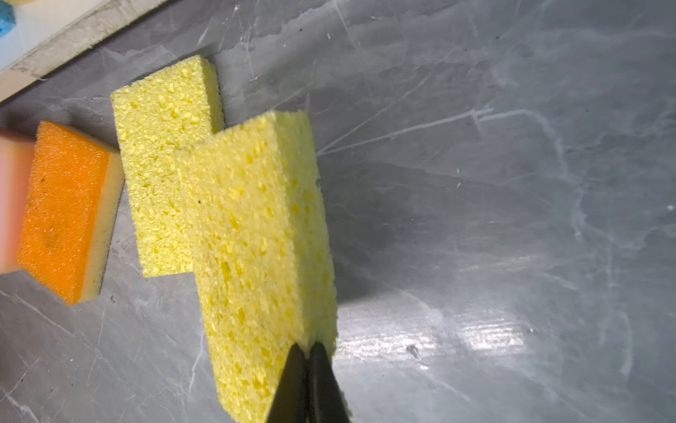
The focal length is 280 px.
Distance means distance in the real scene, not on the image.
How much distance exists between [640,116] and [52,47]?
0.274 metres

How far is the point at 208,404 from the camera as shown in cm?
20.1

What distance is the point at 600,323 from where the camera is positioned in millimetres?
146

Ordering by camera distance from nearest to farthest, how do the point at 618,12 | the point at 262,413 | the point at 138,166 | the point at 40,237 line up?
the point at 262,413 < the point at 618,12 < the point at 138,166 < the point at 40,237

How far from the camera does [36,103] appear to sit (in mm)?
209

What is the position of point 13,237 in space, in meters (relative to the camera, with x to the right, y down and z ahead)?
(-0.254, 0.019, 0.196)

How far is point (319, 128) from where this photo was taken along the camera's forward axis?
162 millimetres

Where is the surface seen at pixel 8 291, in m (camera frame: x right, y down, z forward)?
(-0.317, 0.072, 0.243)

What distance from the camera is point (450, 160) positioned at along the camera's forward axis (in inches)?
5.92

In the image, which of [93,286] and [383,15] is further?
[93,286]

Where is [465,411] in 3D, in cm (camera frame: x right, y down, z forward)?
(6.5, 9.7, 16.3)

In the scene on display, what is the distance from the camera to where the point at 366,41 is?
0.497 ft

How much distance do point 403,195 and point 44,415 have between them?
374 mm

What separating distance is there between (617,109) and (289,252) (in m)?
0.152

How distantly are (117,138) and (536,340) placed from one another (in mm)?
267

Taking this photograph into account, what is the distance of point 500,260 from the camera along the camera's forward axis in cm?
15.1

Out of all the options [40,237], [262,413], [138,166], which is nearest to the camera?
[262,413]

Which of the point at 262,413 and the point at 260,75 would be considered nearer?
the point at 262,413

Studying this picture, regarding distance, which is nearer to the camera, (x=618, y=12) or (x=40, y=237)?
(x=618, y=12)

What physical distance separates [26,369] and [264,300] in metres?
0.332

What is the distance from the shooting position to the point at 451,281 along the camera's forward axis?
0.157 m

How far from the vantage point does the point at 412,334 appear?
0.164m
